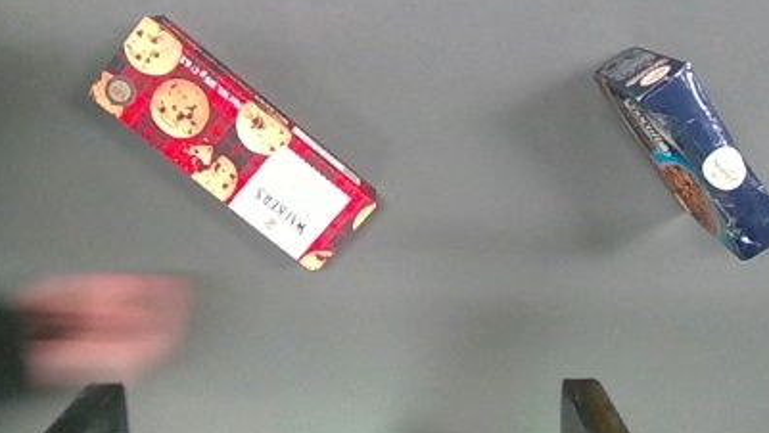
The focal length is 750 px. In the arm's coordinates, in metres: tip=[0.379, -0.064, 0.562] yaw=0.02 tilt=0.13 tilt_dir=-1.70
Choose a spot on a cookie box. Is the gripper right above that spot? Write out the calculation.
Cookie box: at (163, 85)
Spot straight below the gripper: (383, 48)
Gap right in the image ≈ -0.158 m
Gap up in the image ≈ -0.017 m
Image right, in the arm's axes = (cos(yaw), sin(yaw)) = (cos(0.02), sin(0.02)) = (1.000, 0.020)
Image up, in the arm's axes = (-sin(yaw), cos(yaw)) = (-0.020, 1.000)
Move = gap right * image right + gap up * image up = -0.158 * (1.000, 0.020) + (-0.017) * (-0.020, 1.000) = (-0.158, -0.020) m
New position = tip + move = (0.379, -0.064) + (-0.158, -0.020) = (0.221, -0.084) m
Distance to move = sqrt((-0.158)^2 + (-0.020)^2) = 0.159 m
Lined up (within 0.02 m)? 0.159 >= 0.02, so no
